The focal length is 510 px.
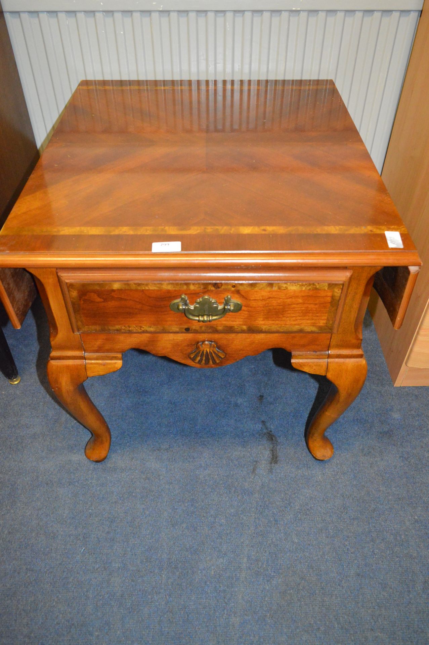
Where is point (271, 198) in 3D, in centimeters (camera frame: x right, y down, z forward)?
(12, -26, 104)

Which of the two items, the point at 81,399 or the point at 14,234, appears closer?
the point at 14,234

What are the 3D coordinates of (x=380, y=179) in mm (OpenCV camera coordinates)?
(362, -311, 1105)

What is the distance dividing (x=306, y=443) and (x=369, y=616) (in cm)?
44

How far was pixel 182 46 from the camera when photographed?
1555mm

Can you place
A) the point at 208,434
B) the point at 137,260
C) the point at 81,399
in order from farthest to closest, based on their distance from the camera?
the point at 208,434 → the point at 81,399 → the point at 137,260

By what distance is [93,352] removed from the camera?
110cm

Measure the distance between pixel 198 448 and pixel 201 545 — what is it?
0.88 ft

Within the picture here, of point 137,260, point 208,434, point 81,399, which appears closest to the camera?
point 137,260

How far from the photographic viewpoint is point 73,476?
135cm

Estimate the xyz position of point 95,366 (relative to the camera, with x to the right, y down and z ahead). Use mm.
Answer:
(-258, 95, 1103)

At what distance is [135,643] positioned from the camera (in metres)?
1.07

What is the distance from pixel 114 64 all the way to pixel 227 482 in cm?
131

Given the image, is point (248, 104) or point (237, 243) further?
point (248, 104)

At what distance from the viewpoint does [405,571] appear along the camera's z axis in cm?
117

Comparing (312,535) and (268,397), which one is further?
(268,397)

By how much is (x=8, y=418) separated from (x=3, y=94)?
959 mm

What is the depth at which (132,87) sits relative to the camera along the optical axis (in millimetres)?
1439

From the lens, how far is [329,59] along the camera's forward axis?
1579 mm

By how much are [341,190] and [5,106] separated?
107cm

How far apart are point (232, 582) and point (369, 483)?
44 cm

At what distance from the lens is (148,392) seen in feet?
5.12

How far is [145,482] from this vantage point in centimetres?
134
